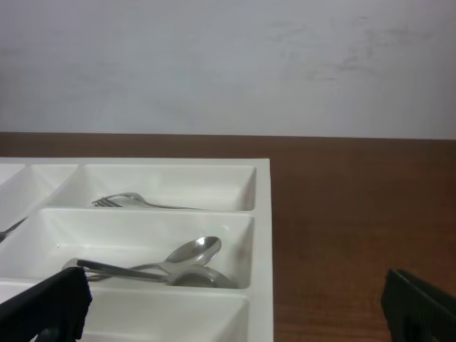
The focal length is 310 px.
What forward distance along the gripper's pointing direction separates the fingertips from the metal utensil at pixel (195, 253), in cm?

18.2 centimetres

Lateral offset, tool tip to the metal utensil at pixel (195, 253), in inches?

1.5 inches to the left

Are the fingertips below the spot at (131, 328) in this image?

no

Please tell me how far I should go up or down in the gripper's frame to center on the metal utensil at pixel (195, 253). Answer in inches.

5.5 inches down

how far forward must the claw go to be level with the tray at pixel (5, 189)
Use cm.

27.6 centimetres

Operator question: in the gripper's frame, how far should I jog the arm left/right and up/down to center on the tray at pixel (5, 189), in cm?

29.6 centimetres to the left; 11.7 centimetres down

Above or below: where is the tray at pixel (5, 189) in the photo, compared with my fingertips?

above

